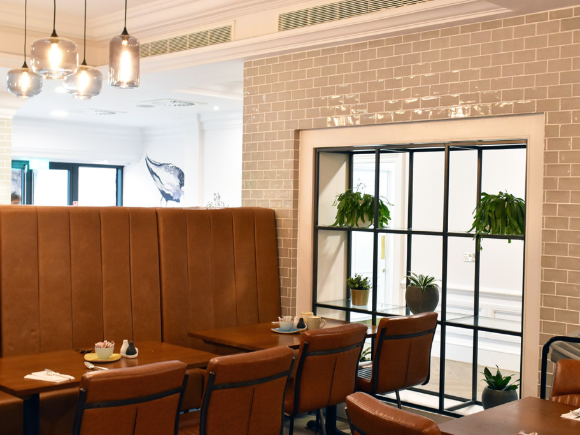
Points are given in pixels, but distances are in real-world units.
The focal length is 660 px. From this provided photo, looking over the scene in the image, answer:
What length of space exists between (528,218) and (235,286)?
2.26 m

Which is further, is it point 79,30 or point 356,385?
point 79,30

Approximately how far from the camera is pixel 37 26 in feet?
20.2

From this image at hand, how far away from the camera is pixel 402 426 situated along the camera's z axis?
2.06m

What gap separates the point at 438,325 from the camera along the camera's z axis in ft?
16.0

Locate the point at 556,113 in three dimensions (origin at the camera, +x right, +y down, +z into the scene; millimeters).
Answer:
(1584, -618, 3910)

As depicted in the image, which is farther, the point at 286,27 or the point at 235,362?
the point at 286,27

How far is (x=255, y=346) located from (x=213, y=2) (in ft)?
10.0

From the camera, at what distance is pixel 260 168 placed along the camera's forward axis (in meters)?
5.65

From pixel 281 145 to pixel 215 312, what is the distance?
1.49 metres

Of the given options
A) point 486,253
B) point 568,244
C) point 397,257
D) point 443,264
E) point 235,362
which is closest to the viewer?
point 235,362

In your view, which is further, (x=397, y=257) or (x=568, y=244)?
(x=397, y=257)

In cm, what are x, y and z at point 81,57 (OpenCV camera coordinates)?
(-212, -163, 665)

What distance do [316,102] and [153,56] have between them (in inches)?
74.3

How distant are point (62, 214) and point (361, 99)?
227 cm

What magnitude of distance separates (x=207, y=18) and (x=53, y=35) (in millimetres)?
2430

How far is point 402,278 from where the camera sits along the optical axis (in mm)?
5249

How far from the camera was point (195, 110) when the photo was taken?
32.6 feet

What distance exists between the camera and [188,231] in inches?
192

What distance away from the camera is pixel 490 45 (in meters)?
4.20

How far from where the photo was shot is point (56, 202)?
12298 mm

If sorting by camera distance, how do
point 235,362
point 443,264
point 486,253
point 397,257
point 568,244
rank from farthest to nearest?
point 486,253, point 397,257, point 443,264, point 568,244, point 235,362

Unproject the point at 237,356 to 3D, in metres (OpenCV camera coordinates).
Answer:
(-0.23, 0.62, 2.90)
